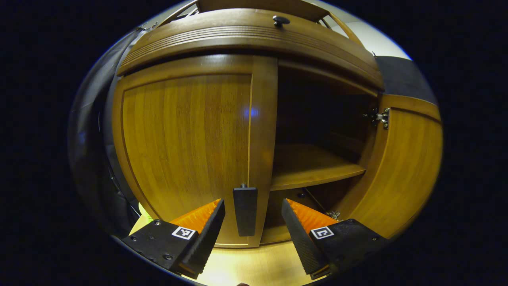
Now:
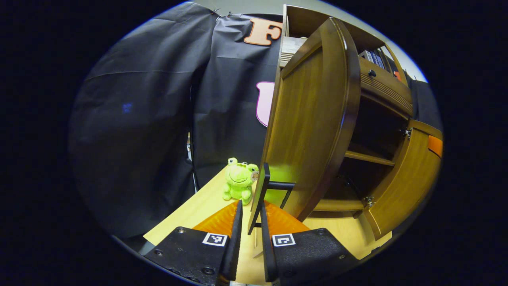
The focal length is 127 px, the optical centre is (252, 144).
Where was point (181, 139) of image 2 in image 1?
[104, 173]
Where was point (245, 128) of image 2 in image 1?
hidden
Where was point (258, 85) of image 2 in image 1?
hidden
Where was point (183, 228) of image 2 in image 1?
on the gripper
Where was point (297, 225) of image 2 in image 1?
on the gripper
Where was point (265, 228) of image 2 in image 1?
on the gripper
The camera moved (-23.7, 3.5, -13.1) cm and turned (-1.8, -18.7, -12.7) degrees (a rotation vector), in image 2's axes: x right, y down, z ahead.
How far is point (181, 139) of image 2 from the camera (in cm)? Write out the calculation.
Match in image 1: (104, 173)
Lens distortion: too large to triangulate
Depth ~ 56.6 cm
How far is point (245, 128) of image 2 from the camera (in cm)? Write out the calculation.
Match in image 1: hidden, so can't triangulate
Depth ~ 70.2 cm
